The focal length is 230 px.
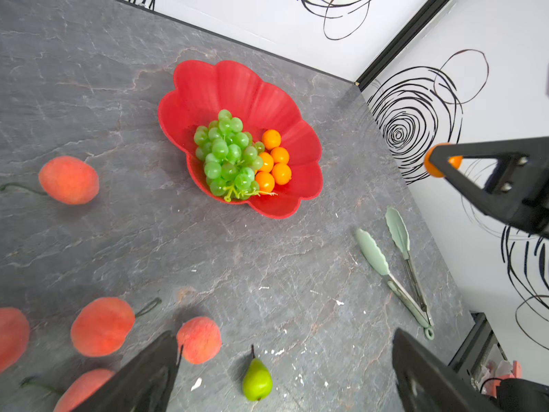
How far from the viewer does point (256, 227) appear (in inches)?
13.29

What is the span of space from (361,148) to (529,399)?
500mm

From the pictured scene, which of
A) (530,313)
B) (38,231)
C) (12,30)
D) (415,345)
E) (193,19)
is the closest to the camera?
(415,345)

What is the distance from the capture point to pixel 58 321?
20.4 centimetres

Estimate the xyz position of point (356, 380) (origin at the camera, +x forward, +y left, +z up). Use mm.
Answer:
(318, -117, -232)

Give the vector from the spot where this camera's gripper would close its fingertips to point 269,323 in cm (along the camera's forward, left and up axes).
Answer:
(19.7, 1.0, -8.7)

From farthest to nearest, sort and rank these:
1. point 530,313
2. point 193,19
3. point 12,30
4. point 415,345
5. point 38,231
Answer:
point 530,313 → point 193,19 → point 12,30 → point 38,231 → point 415,345

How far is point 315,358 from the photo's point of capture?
30.2 centimetres

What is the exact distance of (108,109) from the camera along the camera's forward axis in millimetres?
299

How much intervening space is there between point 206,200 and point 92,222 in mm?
119

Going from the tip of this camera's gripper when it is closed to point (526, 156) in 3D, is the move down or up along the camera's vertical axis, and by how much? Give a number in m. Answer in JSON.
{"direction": "up", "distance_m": 0.089}

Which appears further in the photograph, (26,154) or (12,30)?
(12,30)

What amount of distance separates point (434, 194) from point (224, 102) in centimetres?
61.3

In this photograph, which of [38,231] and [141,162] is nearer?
[38,231]

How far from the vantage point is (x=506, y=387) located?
1.063ft

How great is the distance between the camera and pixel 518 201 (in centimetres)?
17.4

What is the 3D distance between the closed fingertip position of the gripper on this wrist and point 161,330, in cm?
19.5

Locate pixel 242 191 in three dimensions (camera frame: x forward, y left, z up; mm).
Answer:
(273, 37, 15)

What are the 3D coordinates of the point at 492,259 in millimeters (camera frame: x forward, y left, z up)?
(546, -547, -125)

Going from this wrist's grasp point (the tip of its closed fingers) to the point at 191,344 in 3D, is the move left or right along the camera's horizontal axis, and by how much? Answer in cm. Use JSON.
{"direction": "left", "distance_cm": 7.9}

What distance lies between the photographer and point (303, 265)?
1.155 feet

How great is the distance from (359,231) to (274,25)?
474 mm

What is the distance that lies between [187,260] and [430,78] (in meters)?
0.751

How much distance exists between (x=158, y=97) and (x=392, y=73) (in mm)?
692

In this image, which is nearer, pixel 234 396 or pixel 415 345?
pixel 415 345

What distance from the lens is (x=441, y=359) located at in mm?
423

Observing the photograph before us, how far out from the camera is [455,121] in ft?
1.926
